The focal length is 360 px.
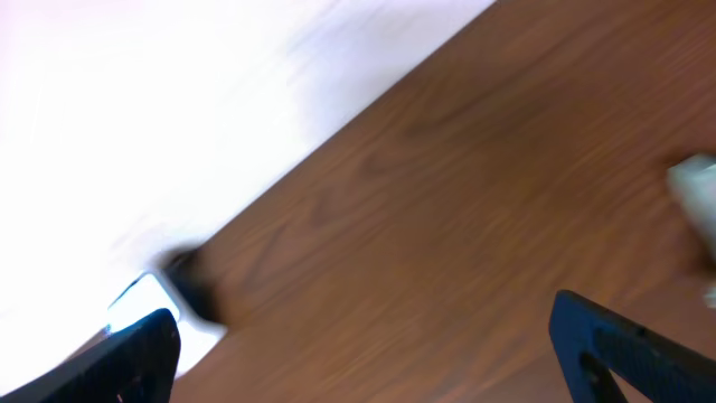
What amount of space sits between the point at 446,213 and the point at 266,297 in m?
0.252

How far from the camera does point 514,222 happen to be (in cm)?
37.1

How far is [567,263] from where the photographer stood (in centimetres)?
34.0

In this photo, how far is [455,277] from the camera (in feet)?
1.241

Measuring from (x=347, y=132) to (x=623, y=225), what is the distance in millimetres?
325

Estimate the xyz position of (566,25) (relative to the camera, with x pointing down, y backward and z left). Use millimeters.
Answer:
(-200, -412, -243)

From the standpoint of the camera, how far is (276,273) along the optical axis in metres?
0.473

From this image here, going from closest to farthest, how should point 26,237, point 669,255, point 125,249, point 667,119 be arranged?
point 669,255
point 667,119
point 26,237
point 125,249

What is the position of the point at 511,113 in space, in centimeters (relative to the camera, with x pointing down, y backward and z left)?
(-9.7, -40.7, -17.7)

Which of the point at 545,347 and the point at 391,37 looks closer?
the point at 545,347

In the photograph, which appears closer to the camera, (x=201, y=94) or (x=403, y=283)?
(x=201, y=94)

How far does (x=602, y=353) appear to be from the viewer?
0.077m

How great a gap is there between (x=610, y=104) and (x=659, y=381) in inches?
15.29

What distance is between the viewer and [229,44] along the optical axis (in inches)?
12.48

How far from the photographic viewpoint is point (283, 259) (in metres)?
0.476

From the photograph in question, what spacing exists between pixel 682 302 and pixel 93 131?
52.8cm

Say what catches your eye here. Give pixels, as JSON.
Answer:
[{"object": "scanner", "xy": [143, 305]}]

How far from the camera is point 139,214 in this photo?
1.402 ft
